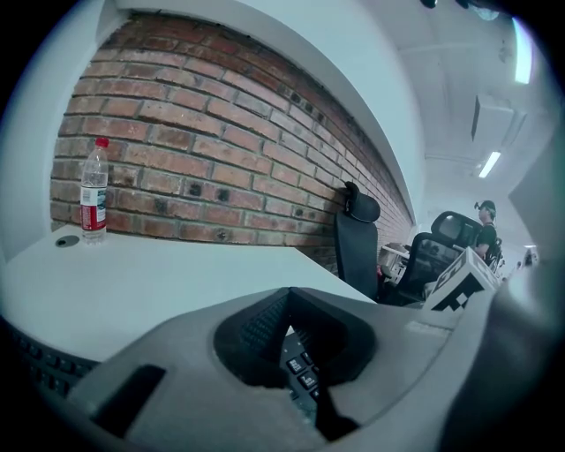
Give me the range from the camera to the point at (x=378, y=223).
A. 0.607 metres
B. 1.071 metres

B.

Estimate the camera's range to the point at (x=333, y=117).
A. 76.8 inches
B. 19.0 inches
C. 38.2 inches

B.

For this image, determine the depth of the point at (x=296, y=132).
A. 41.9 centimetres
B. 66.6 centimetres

A.

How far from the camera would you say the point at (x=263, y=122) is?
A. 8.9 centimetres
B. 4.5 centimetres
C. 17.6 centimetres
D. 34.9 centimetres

D.

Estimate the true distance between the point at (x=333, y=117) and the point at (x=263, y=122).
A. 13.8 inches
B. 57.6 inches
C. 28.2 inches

A.

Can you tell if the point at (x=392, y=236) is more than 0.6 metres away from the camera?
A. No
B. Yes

B.

